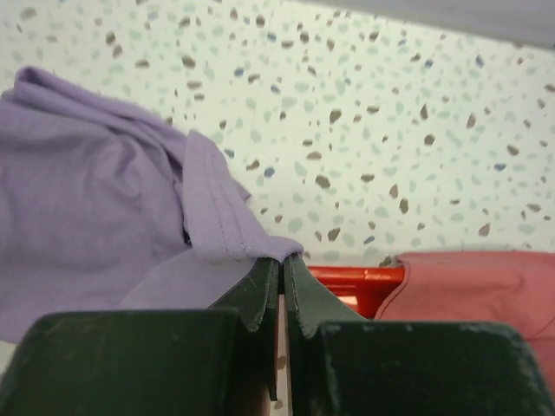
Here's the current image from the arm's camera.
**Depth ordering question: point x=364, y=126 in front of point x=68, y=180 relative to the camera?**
No

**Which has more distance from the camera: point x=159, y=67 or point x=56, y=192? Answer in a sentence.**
Between point x=56, y=192 and point x=159, y=67, the one lying at greater depth is point x=159, y=67.

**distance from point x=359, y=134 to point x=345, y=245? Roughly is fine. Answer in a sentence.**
The Euclidean distance from point x=359, y=134 to point x=345, y=245 measures 160 millimeters.

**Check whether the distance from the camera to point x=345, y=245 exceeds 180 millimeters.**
Yes

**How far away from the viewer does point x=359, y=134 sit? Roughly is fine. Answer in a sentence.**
Relative to the camera, point x=359, y=134 sits at a depth of 474 millimeters.

